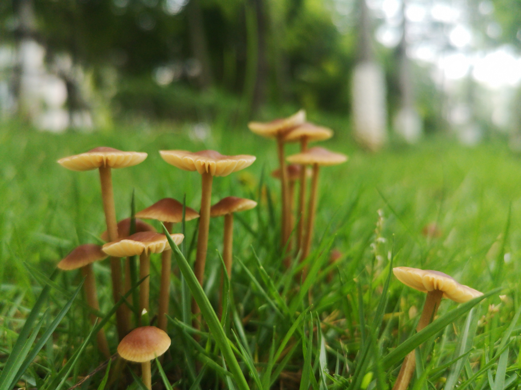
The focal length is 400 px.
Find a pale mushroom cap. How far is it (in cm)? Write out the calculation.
Location: (207, 161)
Endpoints: (161, 156), (251, 164)
Apparent size = sqrt((251 - 161)^2 + (164 - 156)^2) = 90 px
True size: about 2.8 cm
Distance from the camera = focal length * true size / apparent size = 400 * 2.8 / 90 = 12.4 cm
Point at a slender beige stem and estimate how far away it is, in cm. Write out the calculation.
Location: (113, 237)
Endpoints: (103, 167), (123, 337)
Apparent size = sqrt((123 - 103)^2 + (337 - 167)^2) = 171 px
True size: about 5.4 cm
Distance from the camera = focal length * true size / apparent size = 400 * 5.4 / 171 = 12.6 cm
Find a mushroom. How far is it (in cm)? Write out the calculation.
Location: (108, 196)
Endpoints: (101, 147), (123, 335)
Apparent size = sqrt((123 - 101)^2 + (335 - 147)^2) = 189 px
True size: about 6.0 cm
Distance from the camera = focal length * true size / apparent size = 400 * 6.0 / 189 = 12.7 cm
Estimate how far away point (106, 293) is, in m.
0.157
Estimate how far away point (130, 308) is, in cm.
12.5
